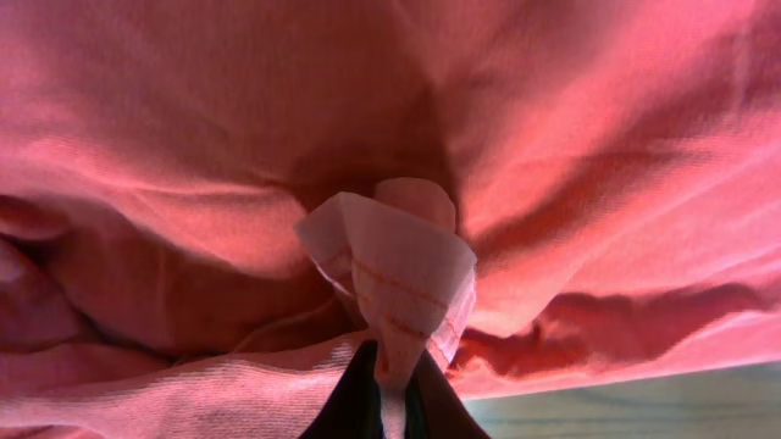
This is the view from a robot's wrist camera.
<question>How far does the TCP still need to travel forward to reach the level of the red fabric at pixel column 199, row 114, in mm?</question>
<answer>approx. 35 millimeters</answer>
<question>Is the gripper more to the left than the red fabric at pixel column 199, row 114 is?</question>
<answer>no</answer>
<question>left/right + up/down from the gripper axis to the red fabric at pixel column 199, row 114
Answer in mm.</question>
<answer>left 50 millimeters, up 52 millimeters</answer>
